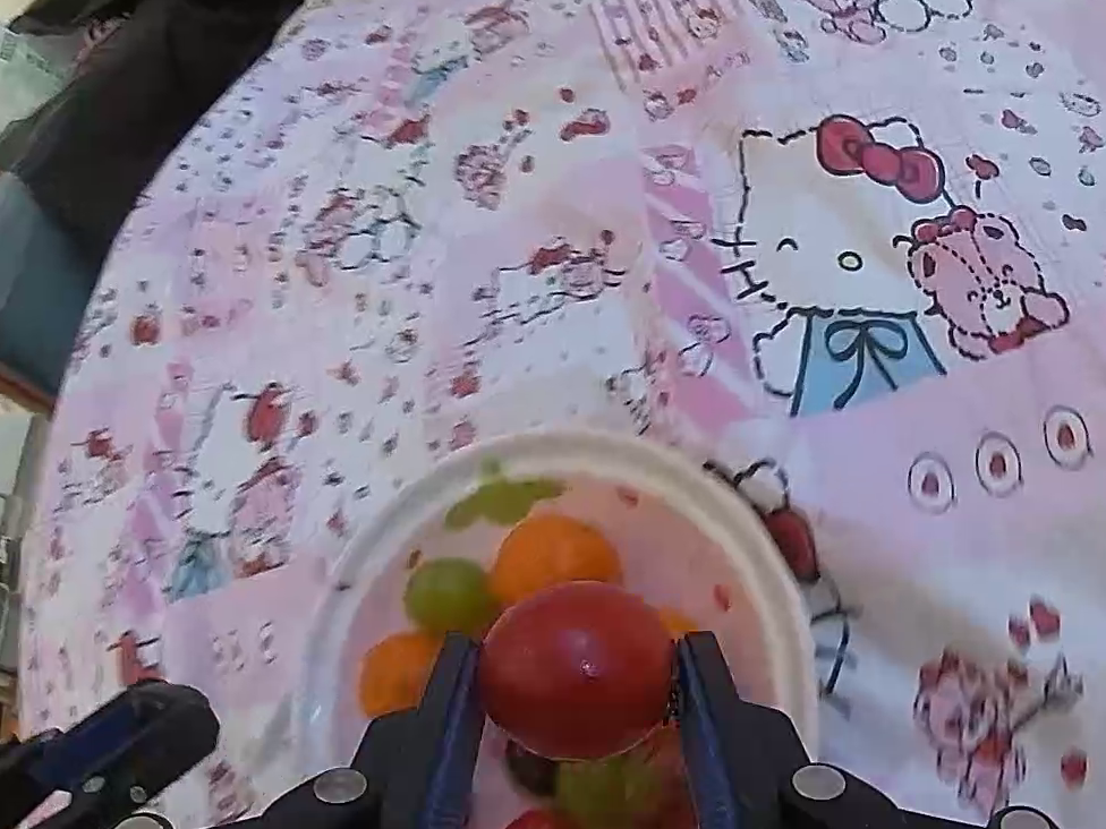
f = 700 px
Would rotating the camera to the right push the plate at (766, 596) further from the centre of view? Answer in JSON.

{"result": "no"}

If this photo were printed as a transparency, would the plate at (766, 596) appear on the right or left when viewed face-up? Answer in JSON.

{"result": "right"}

